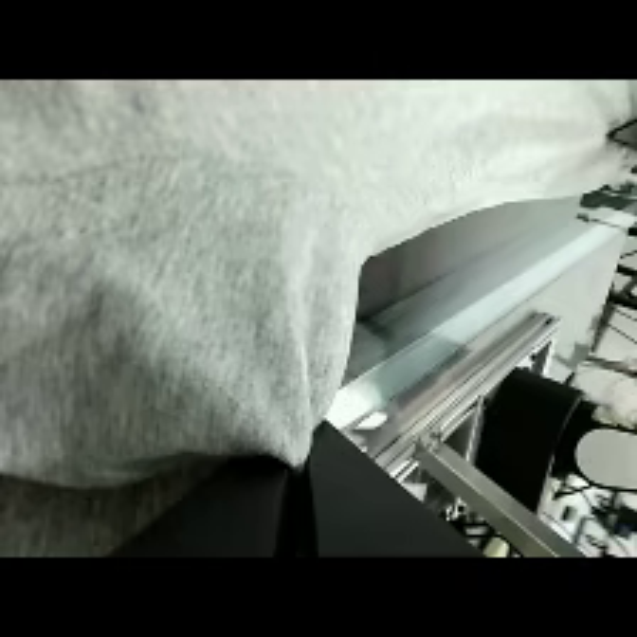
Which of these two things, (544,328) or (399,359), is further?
(544,328)

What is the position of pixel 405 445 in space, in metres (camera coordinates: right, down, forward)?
(0.087, 0.093, 0.547)

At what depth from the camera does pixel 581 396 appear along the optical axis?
0.658m

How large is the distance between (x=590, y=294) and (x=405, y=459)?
575 mm

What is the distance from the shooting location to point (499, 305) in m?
0.650

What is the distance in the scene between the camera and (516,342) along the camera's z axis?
2.400 ft

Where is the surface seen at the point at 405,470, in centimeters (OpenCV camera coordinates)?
(8.7, 11.4, 55.0)

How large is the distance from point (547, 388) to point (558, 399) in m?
0.019

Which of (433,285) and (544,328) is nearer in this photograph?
(433,285)

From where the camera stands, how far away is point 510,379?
0.680 metres

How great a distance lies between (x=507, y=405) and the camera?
668 millimetres

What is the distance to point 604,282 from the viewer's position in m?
1.043

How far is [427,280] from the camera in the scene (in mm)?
544

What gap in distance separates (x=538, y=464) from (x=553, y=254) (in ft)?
0.755

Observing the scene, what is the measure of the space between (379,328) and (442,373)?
0.126 metres

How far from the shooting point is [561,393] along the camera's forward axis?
25.72 inches

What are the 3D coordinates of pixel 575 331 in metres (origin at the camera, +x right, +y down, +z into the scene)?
(0.407, 0.003, 0.996)

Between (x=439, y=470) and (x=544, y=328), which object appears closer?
(x=439, y=470)

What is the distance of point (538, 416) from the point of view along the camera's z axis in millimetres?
648

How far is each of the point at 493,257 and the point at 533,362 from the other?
0.661 feet

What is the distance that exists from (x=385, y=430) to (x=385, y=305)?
99 millimetres
